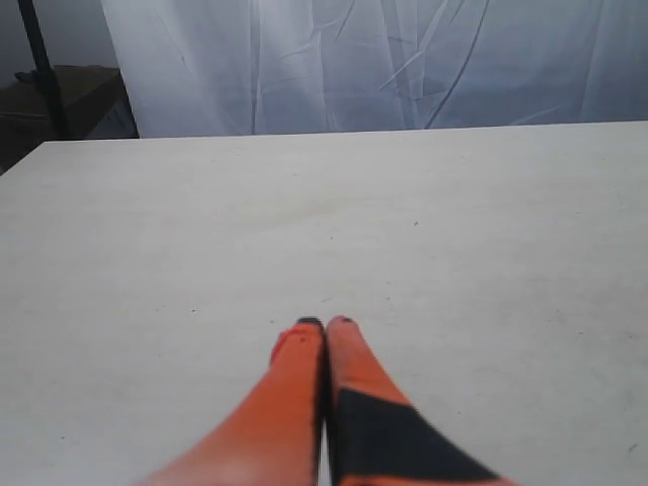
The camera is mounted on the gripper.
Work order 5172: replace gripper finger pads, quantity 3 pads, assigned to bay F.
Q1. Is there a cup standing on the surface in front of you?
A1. No, there isn't.

Q2. ok so the point seen at (42,71) and the spot at pixel (235,453), which one is further away from the camera in this shot
A2. the point seen at (42,71)

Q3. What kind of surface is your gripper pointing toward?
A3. A pale, off-white tabletop

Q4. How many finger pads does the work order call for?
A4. 3 pads

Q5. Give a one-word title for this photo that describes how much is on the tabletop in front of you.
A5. Empty

